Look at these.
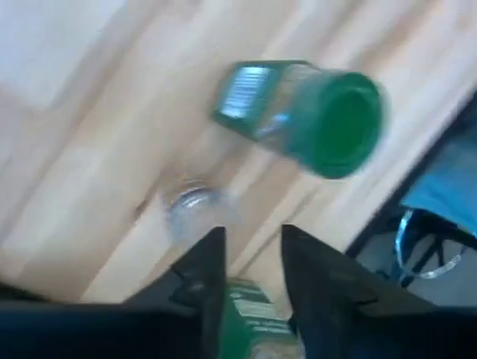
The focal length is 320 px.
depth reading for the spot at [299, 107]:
13.5 cm
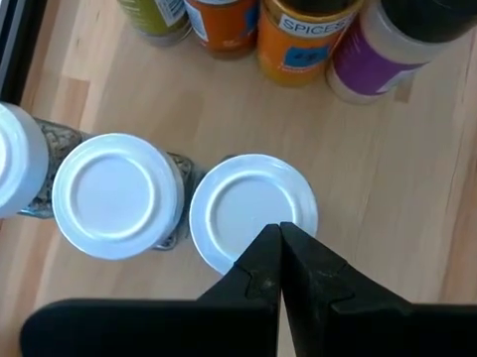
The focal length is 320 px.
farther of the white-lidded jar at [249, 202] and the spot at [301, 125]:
the spot at [301, 125]
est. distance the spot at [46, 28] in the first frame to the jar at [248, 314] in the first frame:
22.6 cm
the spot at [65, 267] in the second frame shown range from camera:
22.1 cm
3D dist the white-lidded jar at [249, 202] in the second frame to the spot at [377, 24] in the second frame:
9.9 cm
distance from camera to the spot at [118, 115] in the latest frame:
22.4 cm
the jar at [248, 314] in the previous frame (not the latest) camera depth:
23.6 cm
